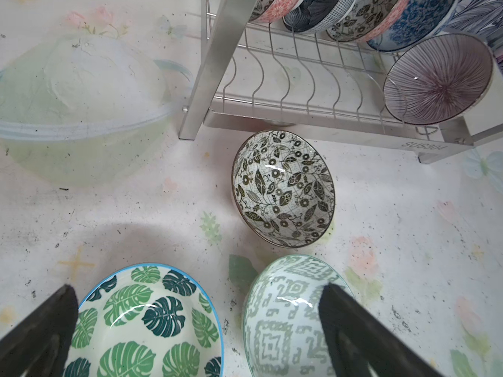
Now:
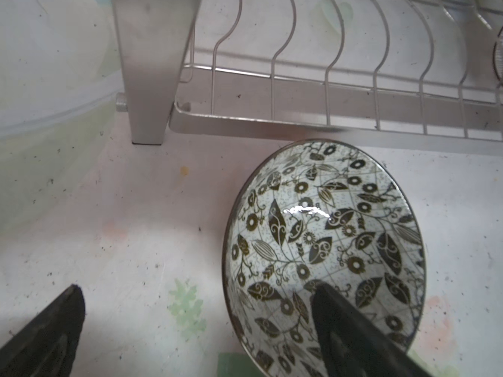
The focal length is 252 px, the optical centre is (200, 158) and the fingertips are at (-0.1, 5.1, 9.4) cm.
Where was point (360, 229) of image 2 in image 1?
[305, 183]
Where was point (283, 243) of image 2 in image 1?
[264, 194]
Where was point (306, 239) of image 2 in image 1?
[277, 193]
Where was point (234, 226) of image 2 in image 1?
[236, 179]
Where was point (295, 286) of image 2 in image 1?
[271, 216]
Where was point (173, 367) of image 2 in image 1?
[204, 259]
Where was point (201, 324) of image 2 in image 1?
[218, 237]
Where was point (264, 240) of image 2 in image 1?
[253, 191]
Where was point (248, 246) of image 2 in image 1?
[244, 192]
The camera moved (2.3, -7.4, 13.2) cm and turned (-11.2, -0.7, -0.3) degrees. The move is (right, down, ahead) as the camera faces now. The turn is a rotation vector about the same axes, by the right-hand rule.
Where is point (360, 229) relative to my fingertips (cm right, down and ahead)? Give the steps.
In image 1: (305, 183)
Lens distortion: small
Corrected for the turn = (305, 183) rotated by (11.2, 0.7, 0.3) degrees = (309, 134)
Disparity in y = 134 − 229 = -95 px
Pixels from centre = 134 − 158 = -24 px
Depth = (focal length × move down − pixels from centre × move ahead) / disparity = (252 × (-7.4) − (-24) × 13.2) / (-95) = (-1864.8 − (-316.8)) / (-95) = -1548 / (-95) = 16.3 cm
Right of the camera ≈ 10.4 cm
Down from the camera ≈ 4.3 cm
Offset = (right, down, depth) − fingertips = (10.4, 4.3, 16.3) − (-0.1, 5.1, 9.4) = (10.5, -0.8, 6.9) cm
Between the fingers? no
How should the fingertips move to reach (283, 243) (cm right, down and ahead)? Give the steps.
In image 1: (264, 194)
Lens distortion: small
Corrected for the turn = (264, 194) rotated by (11.2, 0.7, 0.3) degrees = (267, 145)
Disparity in y = 145 − 243 = -98 px
Pixels from centre = 145 − 158 = -13 px
Depth = (focal length × move down − pixels from centre × move ahead) / disparity = (252 × (-7.4) − (-13) × 13.2) / (-98) = (-1864.8 − (-171.6)) / (-98) = -1693.2 / (-98) = 17.3 cm
Right of the camera ≈ 5.7 cm
Down from the camera ≈ 5.4 cm
Offset = (right, down, depth) − fingertips = (5.7, 5.4, 17.3) − (-0.1, 5.1, 9.4) = (5.8, 0.3, 7.9) cm
Between the fingers? no
